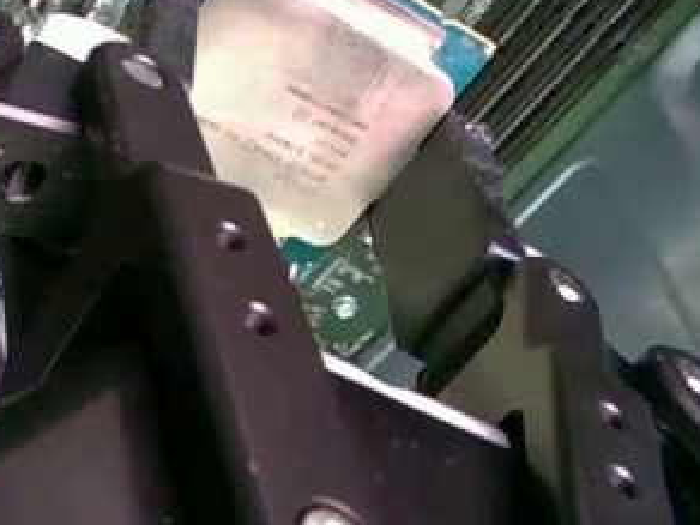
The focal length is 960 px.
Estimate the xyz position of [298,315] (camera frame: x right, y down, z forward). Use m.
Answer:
(-0.005, 0.004, 0.082)

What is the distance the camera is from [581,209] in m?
0.267

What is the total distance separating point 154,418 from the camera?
7.3 centimetres

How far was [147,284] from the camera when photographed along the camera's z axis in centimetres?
8.1

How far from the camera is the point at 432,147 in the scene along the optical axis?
0.497ft

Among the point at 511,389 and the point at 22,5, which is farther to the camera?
the point at 22,5

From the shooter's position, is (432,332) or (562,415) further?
(432,332)

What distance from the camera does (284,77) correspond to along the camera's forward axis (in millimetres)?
143

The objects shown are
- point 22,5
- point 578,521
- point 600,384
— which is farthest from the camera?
point 22,5

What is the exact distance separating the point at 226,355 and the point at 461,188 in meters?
0.075

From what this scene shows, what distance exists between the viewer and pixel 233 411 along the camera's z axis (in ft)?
0.225

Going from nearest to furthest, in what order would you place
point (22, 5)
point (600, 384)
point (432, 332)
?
point (600, 384) → point (432, 332) → point (22, 5)

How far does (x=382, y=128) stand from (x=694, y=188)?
0.114 m

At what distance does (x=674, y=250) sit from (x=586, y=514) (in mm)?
160

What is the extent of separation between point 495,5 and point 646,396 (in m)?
0.154

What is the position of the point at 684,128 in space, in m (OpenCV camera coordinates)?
(0.083, -0.034, 0.248)

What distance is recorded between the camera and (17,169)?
0.102 m

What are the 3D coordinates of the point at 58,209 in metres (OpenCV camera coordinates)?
(-0.033, -0.006, 0.104)

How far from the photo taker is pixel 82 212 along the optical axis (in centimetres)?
10.6

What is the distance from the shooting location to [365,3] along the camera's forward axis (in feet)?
0.462

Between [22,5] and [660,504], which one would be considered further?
[22,5]

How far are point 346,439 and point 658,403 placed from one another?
0.057m
